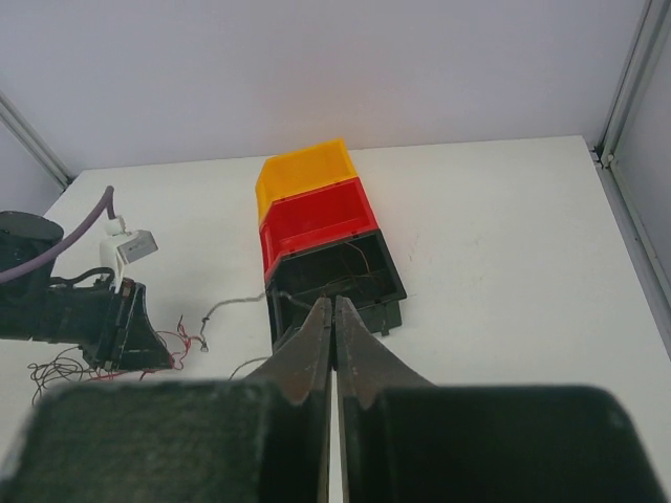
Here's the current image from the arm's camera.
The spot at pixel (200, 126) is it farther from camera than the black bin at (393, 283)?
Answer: yep
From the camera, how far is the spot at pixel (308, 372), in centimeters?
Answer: about 8.1 cm
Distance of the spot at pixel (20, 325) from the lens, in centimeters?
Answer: about 38.2 cm
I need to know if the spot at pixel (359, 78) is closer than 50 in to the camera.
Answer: yep
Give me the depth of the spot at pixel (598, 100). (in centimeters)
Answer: about 67.4 cm
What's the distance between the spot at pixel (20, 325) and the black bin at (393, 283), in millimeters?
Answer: about 385 mm
